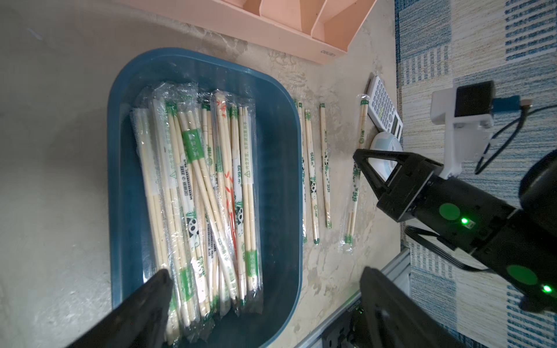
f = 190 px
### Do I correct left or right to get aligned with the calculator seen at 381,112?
Right

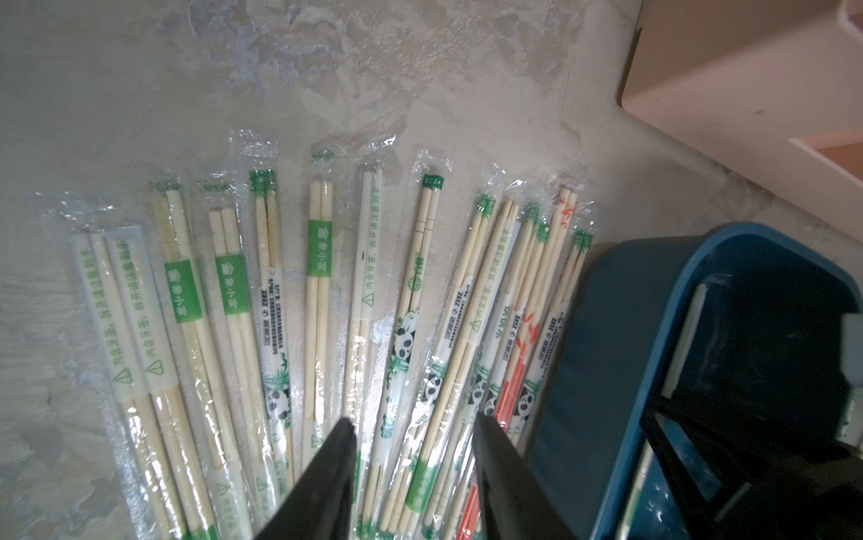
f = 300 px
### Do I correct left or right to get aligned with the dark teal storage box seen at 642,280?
Right

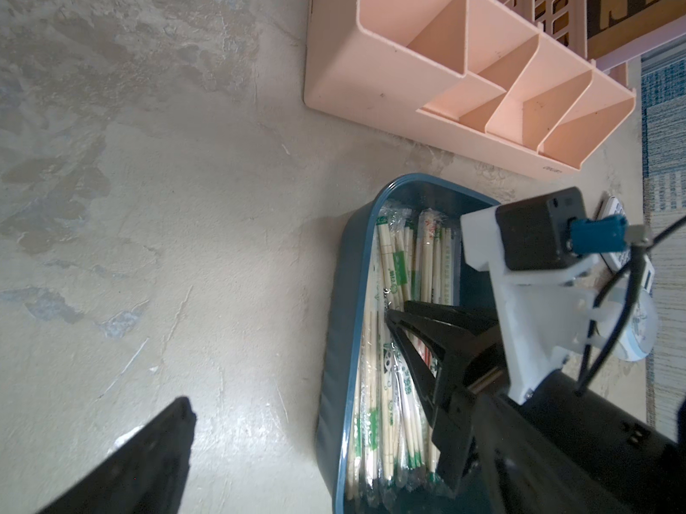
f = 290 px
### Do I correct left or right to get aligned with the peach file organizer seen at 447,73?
Right

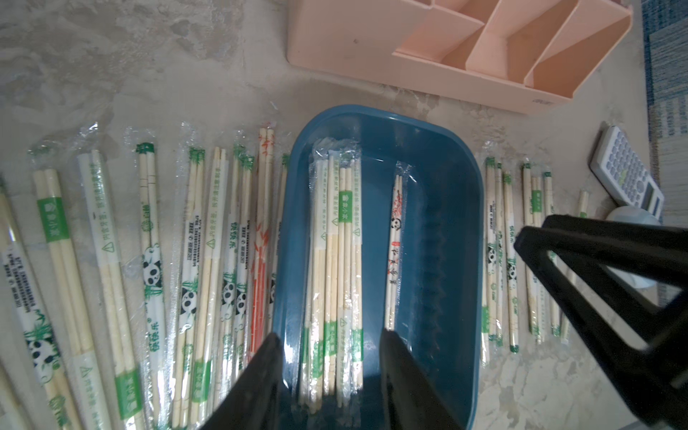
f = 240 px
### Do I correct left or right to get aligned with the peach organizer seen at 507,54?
Right

